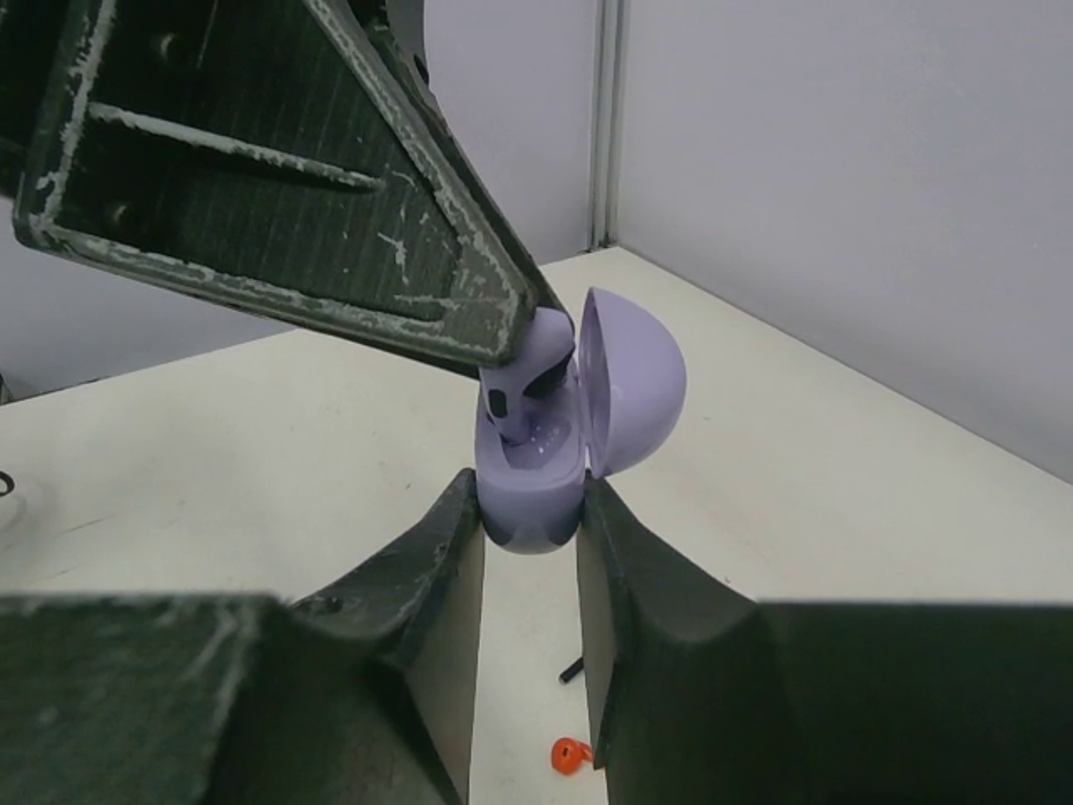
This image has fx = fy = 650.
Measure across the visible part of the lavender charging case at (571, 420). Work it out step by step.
True span ≈ 4.8 cm
Edge pixels: (481, 515), (661, 326)
Span in the image = √((661 - 481)² + (515 - 326)²) = 261 px
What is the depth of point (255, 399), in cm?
58.1
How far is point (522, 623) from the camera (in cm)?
39.1
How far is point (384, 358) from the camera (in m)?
0.640
